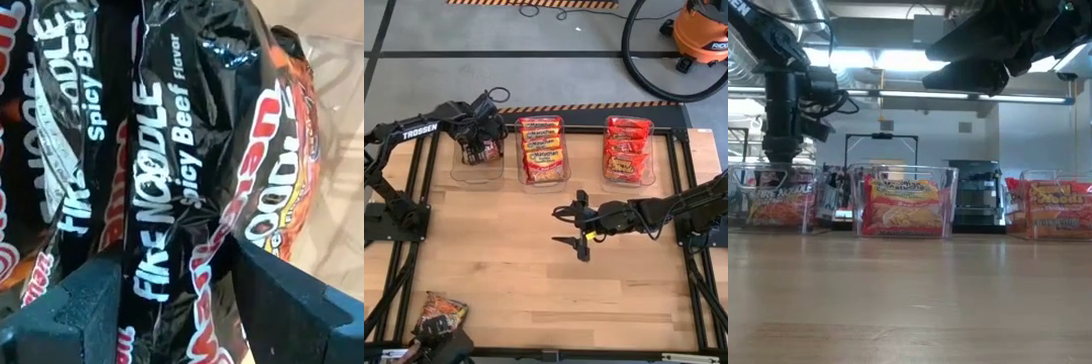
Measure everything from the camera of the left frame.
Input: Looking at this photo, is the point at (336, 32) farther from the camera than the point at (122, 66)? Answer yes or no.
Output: yes
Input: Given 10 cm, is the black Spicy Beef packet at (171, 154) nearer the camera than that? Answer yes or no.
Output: yes
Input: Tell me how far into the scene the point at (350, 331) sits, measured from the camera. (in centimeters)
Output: roughly 5.8 cm
